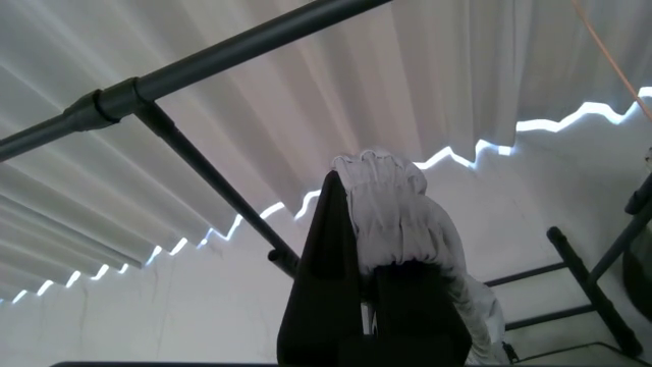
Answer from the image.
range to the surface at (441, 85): 118 cm.
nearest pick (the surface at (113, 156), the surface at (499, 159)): The surface at (113, 156).
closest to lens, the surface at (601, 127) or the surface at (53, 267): The surface at (601, 127).
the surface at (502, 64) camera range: 112 cm.
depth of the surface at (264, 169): 136 cm.
